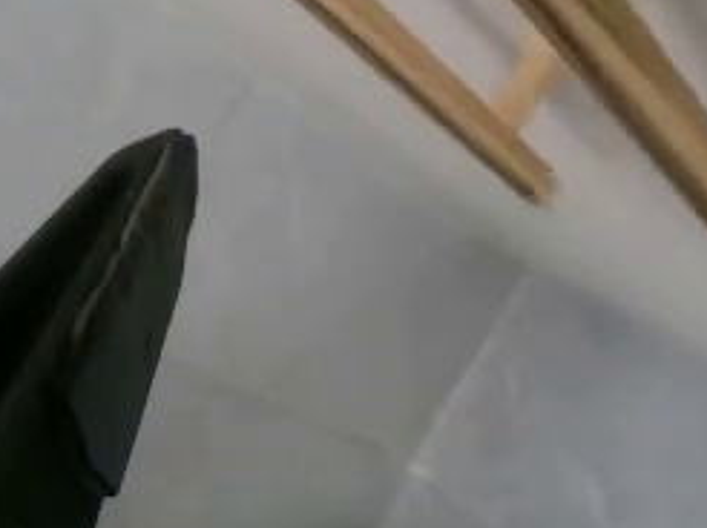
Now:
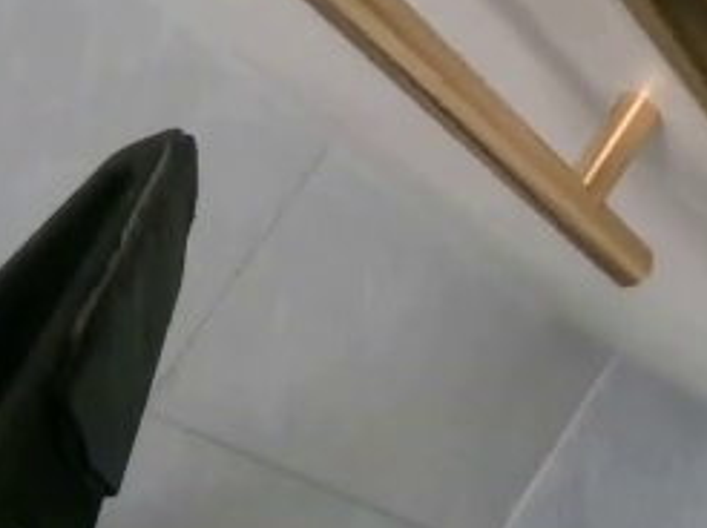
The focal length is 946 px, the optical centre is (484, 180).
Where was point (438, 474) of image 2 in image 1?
[367, 387]
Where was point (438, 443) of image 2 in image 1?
[367, 357]
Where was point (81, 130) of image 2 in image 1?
[16, 70]
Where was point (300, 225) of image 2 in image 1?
[231, 156]
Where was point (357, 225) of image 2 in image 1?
[286, 155]
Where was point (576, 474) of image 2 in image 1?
[496, 382]
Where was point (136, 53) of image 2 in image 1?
out of view
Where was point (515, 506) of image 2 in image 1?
[440, 413]
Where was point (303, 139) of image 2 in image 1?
[231, 74]
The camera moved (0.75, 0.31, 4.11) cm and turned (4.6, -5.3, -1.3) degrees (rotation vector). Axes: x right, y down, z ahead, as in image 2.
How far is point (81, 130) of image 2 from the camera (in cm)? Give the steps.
Match in image 1: (16, 70)
Lens distortion: small
Corrected for the turn = (16, 70) rotated by (-4.6, 5.3, 1.3) degrees = (125, 140)
Parallax in x = 125 - 81 = 44 px
Pixels from centre = 125 - 484 = -359 px
Depth = (focal length · move right - pixels from centre · move ahead) / parallax = (946 · 0.75 - (-359) · 4.11) / 44 = (709.5 - (-1475.49)) / 44 = 2184.99 / 44 = 49.7 cm
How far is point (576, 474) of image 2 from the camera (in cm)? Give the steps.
Match in image 1: (496, 382)
Lens distortion: small
Corrected for the turn = (496, 382) rotated by (-4.6, 5.3, 1.3) degrees = (579, 466)
Parallax in y = 466 - 474 = -8 px, too small to triangulate
Depth ≈ 82.4 cm
